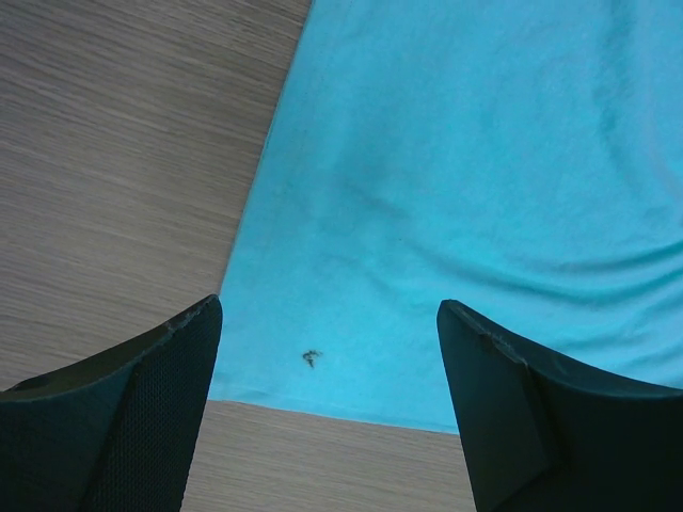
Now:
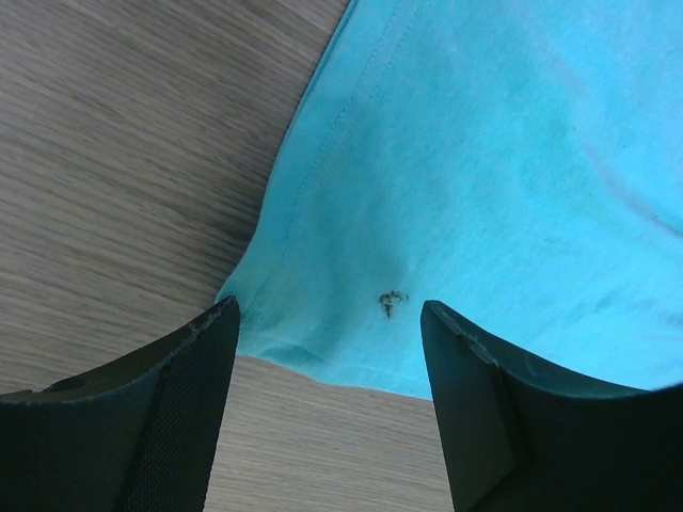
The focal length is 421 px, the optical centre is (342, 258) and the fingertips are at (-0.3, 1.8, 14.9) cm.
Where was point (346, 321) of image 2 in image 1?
[279, 369]
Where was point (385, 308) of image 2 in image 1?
[308, 362]
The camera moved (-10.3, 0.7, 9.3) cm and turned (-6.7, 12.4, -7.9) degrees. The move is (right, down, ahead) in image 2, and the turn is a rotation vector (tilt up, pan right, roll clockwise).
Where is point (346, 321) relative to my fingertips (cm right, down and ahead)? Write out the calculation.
Match in image 1: (279, 369)
Lens distortion: small
Corrected for the turn = (279, 369) rotated by (6.7, -12.4, 7.9) degrees = (172, 306)
Parallax in x = 172 - 346 = -174 px
Pixels from centre = 172 - 342 = -170 px
Depth = (focal length * move right - pixels from centre * move ahead) / parallax = (421 * (-10.3) - (-170) * 9.3) / (-174) = (-4336.3 - (-1581)) / (-174) = -2755.3 / (-174) = 15.8 cm
Right of the camera = (x - centre x) * depth / focal length = (346 - 342) * 15.8 / 421 = 0.2 cm
Down from the camera = (y - centre y) * depth / focal length = (321 - 258) * 15.8 / 421 = 2.4 cm
Offset = (right, down, depth) - fingertips = (0.2, 2.4, 15.8) - (-0.3, 1.8, 14.9) = (0.5, 0.6, 0.9) cm
Is that point where the fingertips would close? maybe
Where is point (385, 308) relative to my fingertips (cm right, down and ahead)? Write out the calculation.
Match in image 1: (308, 362)
Lens distortion: small
Corrected for the turn = (308, 362) rotated by (6.7, -12.4, 7.9) degrees = (204, 302)
Parallax in x = 204 - 385 = -181 px
Pixels from centre = 204 - 342 = -138 px
Depth = (focal length * move right - pixels from centre * move ahead) / parallax = (421 * (-10.3) - (-138) * 9.3) / (-181) = (-4336.3 - (-1283.4)) / (-181) = -3052.9 / (-181) = 16.9 cm
Right of the camera = (x - centre x) * depth / focal length = (385 - 342) * 16.9 / 421 = 1.7 cm
Down from the camera = (y - centre y) * depth / focal length = (308 - 258) * 16.9 / 421 = 2.0 cm
Offset = (right, down, depth) - fingertips = (1.7, 2.0, 16.9) - (-0.3, 1.8, 14.9) = (2.0, 0.2, 2.0) cm
Is that point where the fingertips would close? maybe
